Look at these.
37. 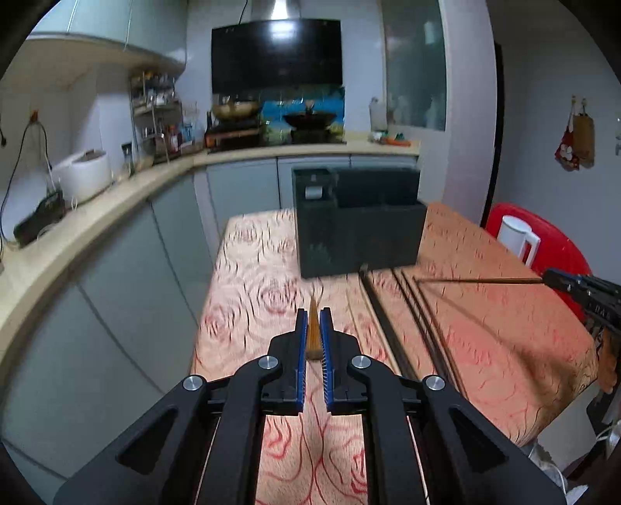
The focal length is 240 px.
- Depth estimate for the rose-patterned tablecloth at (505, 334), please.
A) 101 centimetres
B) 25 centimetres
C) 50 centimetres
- B) 25 centimetres
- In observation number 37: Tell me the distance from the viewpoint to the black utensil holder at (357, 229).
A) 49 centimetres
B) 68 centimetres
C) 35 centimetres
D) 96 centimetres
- C) 35 centimetres
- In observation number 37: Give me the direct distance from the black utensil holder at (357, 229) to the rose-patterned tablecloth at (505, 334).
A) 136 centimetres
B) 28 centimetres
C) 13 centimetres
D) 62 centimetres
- B) 28 centimetres
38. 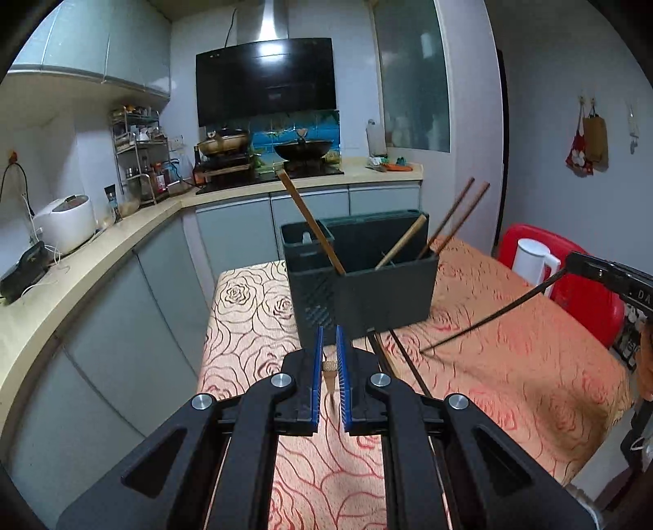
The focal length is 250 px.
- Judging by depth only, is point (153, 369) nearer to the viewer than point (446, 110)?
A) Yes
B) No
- A) Yes
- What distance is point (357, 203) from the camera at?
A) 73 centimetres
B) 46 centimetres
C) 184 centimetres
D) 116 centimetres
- D) 116 centimetres
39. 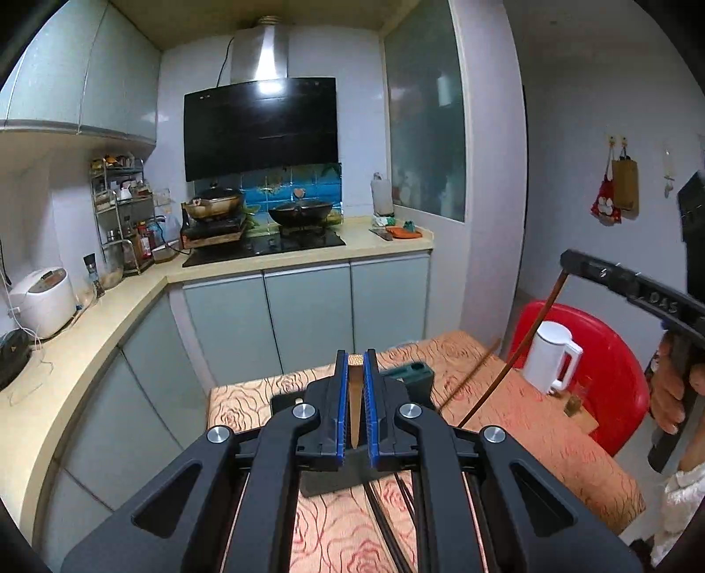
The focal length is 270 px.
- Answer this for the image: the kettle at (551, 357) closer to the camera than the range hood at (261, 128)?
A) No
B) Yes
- B) Yes
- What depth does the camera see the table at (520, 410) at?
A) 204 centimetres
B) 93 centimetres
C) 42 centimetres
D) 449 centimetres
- C) 42 centimetres
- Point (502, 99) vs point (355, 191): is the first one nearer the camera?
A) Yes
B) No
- A) Yes
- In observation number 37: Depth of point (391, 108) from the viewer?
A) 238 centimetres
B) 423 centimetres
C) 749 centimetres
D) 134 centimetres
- D) 134 centimetres
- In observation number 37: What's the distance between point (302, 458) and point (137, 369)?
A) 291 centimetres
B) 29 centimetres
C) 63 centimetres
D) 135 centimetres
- C) 63 centimetres
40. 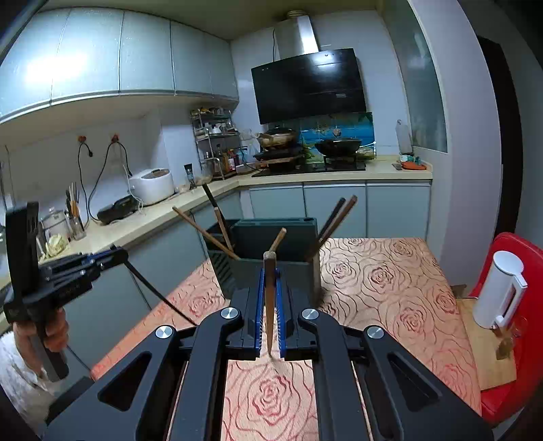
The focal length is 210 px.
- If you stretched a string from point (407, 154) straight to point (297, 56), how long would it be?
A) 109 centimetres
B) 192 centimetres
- A) 109 centimetres
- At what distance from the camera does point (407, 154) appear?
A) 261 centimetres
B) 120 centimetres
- B) 120 centimetres
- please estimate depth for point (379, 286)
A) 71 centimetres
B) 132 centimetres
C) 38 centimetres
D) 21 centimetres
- C) 38 centimetres
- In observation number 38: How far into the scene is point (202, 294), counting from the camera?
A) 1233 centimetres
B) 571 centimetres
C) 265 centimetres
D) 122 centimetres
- D) 122 centimetres
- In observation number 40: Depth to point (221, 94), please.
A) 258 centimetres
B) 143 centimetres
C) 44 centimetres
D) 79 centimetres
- B) 143 centimetres
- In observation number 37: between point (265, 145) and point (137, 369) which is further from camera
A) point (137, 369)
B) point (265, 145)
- B) point (265, 145)
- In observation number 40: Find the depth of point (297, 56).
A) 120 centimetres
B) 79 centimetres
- A) 120 centimetres
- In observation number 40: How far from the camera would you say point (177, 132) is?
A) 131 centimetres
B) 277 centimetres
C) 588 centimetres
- A) 131 centimetres
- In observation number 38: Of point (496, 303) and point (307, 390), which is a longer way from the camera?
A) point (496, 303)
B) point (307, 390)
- A) point (496, 303)
